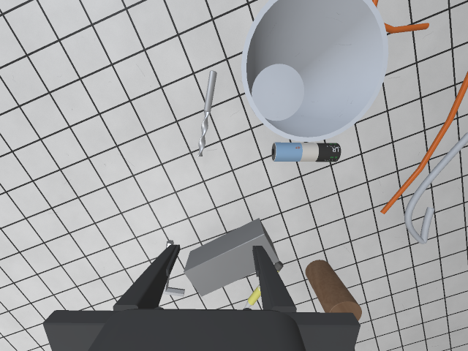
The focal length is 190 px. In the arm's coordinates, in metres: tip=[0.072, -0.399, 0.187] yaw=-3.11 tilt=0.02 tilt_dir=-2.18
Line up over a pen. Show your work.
Pen: pixel (257, 290)
Going straight down, the gripper lands at: (221, 197)
Gap right in the picture ≈ 0.050 m
Gap up in the picture ≈ -0.133 m
Picture right, in the arm's axes = (cos(yaw), sin(yaw)) = (cos(-3.11), sin(-3.11)) = (-1.000, -0.032)
Picture up, in the arm's axes = (-sin(yaw), cos(yaw)) = (0.032, -1.000)
Move = gap right · picture right + gap up · picture up = 0.050 · (-1.000, -0.032) + (-0.133) · (0.032, -1.000) = (-0.054, 0.131) m
Target = tip + move = (0.072, -0.399) + (-0.054, 0.131) = (0.018, -0.268) m
Distance to move = √((-0.054)² + 0.131²) = 0.142 m
Lined up to begin with (within 0.02 m)? 0.142 ≥ 0.02, so no
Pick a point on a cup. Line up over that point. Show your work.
Cup: pixel (314, 65)
Going straight down, the gripper lands at: (221, 197)
Gap right in the picture ≈ 0.083 m
Gap up in the picture ≈ 0.140 m
Picture right, in the arm's axes = (cos(yaw), sin(yaw)) = (cos(-3.11), sin(-3.11)) = (-1.000, -0.032)
Picture up, in the arm's axes = (-sin(yaw), cos(yaw)) = (0.032, -1.000)
Move = gap right · picture right + gap up · picture up = 0.083 · (-1.000, -0.032) + 0.140 · (0.032, -1.000) = (-0.079, -0.143) m
Target = tip + move = (0.072, -0.399) + (-0.079, -0.143) = (-0.007, -0.542) m
Distance to move = √((-0.079)² + (-0.143)²) = 0.163 m
Lined up to begin with (within 0.02 m)? 0.163 ≥ 0.02, so no
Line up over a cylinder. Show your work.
Cylinder: pixel (331, 289)
Going straight down, the gripper lands at: (221, 197)
Gap right in the picture ≈ 0.126 m
Gap up in the picture ≈ -0.091 m
Picture right, in the arm's axes = (cos(yaw), sin(yaw)) = (cos(-3.11), sin(-3.11)) = (-1.000, -0.032)
Picture up, in the arm's axes = (-sin(yaw), cos(yaw)) = (0.032, -1.000)
Move = gap right · picture right + gap up · picture up = 0.126 · (-1.000, -0.032) + (-0.091) · (0.032, -1.000) = (-0.129, 0.087) m
Target = tip + move = (0.072, -0.399) + (-0.129, 0.087) = (-0.057, -0.312) m
Distance to move = √((-0.129)² + 0.087²) = 0.156 m
Lined up to begin with (within 0.02 m)? 0.156 ≥ 0.02, so no
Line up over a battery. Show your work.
Battery: pixel (306, 152)
Going straight down, the gripper lands at: (221, 197)
Gap right in the picture ≈ 0.089 m
Gap up in the picture ≈ 0.060 m
Picture right, in the arm's axes = (cos(yaw), sin(yaw)) = (cos(-3.11), sin(-3.11)) = (-1.000, -0.032)
Picture up, in the arm's axes = (-sin(yaw), cos(yaw)) = (0.032, -1.000)
Move = gap right · picture right + gap up · picture up = 0.089 · (-1.000, -0.032) + 0.060 · (0.032, -1.000) = (-0.087, -0.063) m
Target = tip + move = (0.072, -0.399) + (-0.087, -0.063) = (-0.015, -0.462) m
Distance to move = √((-0.087)² + (-0.063)²) = 0.107 m
Lined up to begin with (within 0.02 m)? 0.107 ≥ 0.02, so no
